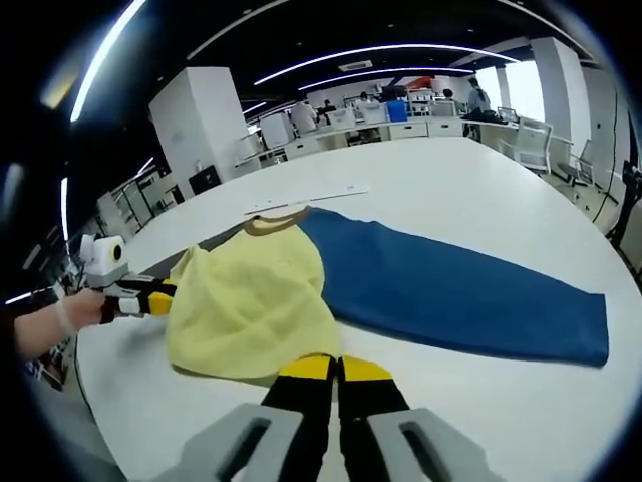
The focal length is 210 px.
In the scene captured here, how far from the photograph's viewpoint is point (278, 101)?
16.016ft

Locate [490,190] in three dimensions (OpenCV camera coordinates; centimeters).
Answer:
(28.6, -12.0, 29.0)

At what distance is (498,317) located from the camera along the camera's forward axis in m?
0.13

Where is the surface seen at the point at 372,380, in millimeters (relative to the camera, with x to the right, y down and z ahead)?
(19, 56, 84)

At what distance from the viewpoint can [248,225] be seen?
389 millimetres

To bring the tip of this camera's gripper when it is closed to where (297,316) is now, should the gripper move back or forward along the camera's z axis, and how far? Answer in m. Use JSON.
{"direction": "forward", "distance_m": 0.029}

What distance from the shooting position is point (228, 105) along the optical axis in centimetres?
231.6

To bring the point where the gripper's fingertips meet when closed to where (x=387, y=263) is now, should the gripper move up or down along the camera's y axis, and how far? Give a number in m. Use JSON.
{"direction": "up", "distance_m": 0.048}

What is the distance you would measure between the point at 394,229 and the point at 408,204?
0.08 m

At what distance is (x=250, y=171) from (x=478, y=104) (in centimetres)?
415.0

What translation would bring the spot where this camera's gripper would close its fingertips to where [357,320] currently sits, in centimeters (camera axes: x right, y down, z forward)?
(1.0, -0.2, 4.3)

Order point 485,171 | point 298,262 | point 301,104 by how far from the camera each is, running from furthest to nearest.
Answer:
point 301,104
point 485,171
point 298,262

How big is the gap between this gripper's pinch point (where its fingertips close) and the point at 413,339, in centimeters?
5.4

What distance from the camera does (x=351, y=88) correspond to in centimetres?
487.6

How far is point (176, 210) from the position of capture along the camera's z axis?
1034 mm

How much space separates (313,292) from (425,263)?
0.12m

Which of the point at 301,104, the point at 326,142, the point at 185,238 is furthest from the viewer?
the point at 301,104

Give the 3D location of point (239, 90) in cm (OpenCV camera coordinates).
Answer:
(-223.7, -400.1, 355.9)

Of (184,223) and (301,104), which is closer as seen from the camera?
(184,223)

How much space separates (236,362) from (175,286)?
0.594 ft

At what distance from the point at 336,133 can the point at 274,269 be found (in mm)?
2203

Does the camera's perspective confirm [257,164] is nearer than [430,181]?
No

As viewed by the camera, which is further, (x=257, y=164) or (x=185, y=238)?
(x=257, y=164)

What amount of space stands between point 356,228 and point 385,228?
40 mm

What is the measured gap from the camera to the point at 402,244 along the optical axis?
235 millimetres

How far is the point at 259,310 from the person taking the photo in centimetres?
17.9

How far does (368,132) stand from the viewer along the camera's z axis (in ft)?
13.41
